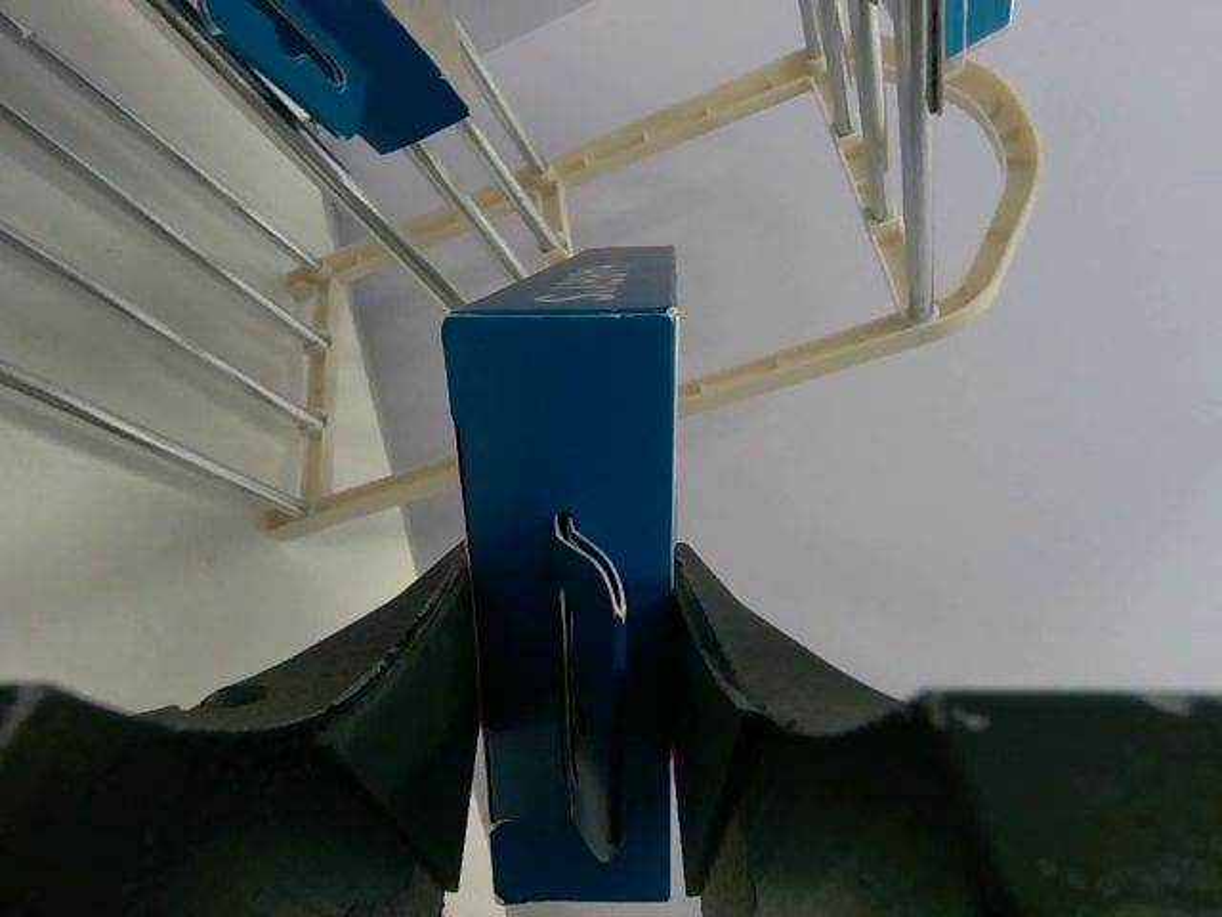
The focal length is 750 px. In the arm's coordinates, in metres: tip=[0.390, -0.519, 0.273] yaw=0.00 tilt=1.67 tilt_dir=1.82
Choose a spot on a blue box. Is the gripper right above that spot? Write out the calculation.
Blue box: at (562, 362)
Where the gripper would land: left of the image
Offset right in the image ≈ -0.049 m (measured in the arm's xy plane; from this camera angle, the point appears right of the landing spot)
Offset up in the image ≈ -0.019 m
Image right, in the arm's axes = (cos(yaw), sin(yaw)) = (cos(0.00), sin(0.00)) = (1.000, 0.000)
Image up, in the arm's axes = (-sin(yaw), cos(yaw)) = (0.000, 1.000)
Move = offset right × image right + offset up × image up = -0.049 × (1.000, 0.000) + (-0.019) × (0.000, 1.000) = (-0.049, -0.019) m
New position = tip + move = (0.390, -0.519) + (-0.049, -0.019) = (0.341, -0.538) m
Distance to move = √((-0.049)² + (-0.019)²) = 0.053 m
Lined up (within 0.02 m)? 0.053 ≥ 0.02, so no
